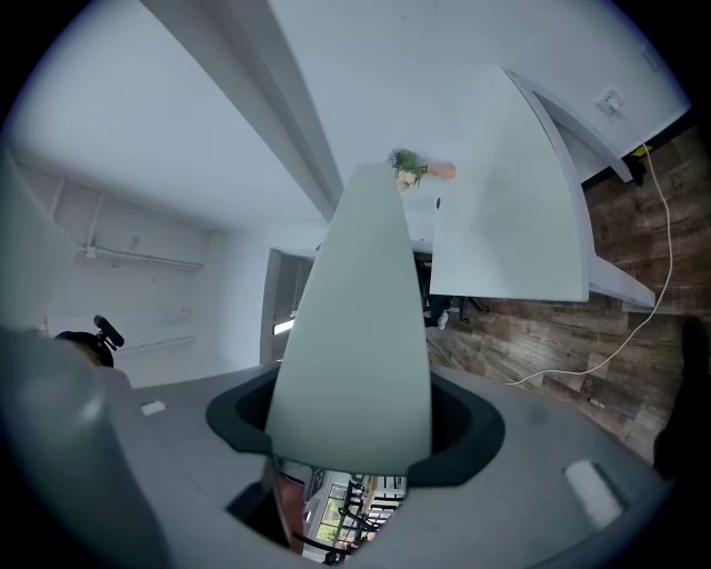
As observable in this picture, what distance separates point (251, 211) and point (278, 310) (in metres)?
3.304

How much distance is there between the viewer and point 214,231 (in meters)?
1.697

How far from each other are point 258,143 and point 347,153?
0.418 metres

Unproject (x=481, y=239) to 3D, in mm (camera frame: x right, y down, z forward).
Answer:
(389, -132, 432)

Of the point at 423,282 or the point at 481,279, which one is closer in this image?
the point at 481,279

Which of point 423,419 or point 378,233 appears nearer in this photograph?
point 423,419

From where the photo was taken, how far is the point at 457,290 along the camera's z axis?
1.934 ft

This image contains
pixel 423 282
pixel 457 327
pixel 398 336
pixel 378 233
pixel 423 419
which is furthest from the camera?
pixel 457 327

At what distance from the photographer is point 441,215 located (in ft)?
2.690

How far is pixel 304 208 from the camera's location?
1.027 m

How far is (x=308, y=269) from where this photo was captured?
4346 mm

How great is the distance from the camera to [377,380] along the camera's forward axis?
0.247 feet

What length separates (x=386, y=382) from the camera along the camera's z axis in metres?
0.075

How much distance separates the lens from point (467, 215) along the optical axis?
0.525 meters

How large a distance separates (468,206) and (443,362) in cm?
243.2

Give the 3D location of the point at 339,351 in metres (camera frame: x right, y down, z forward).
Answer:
(-0.008, 0.037, 0.085)

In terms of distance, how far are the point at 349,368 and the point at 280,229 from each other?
1685mm

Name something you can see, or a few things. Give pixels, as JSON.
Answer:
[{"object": "table", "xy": [511, 205]}]
